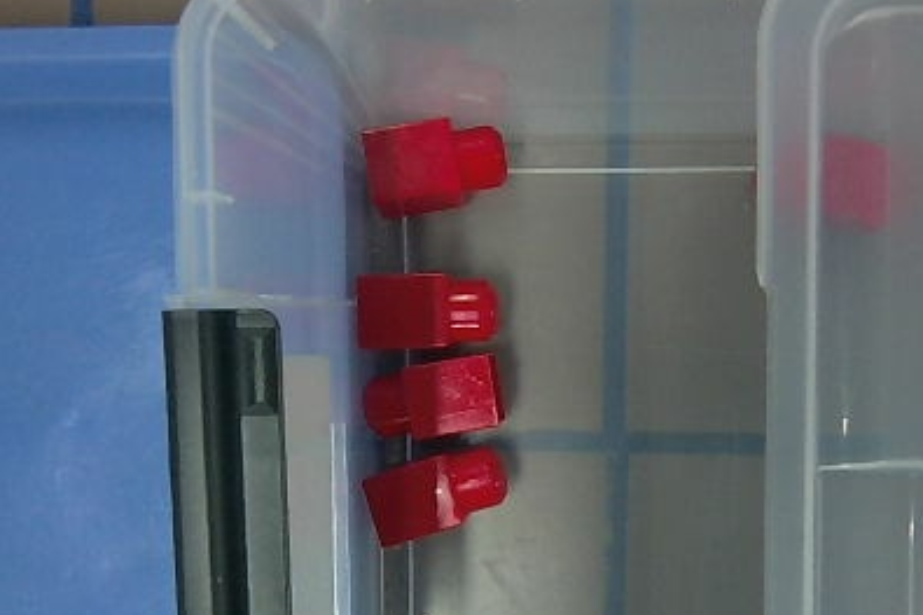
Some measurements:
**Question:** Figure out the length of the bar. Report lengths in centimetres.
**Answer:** 5.8 cm

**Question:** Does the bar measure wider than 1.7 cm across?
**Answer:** yes

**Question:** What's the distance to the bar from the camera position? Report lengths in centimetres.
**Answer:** 44.2 cm

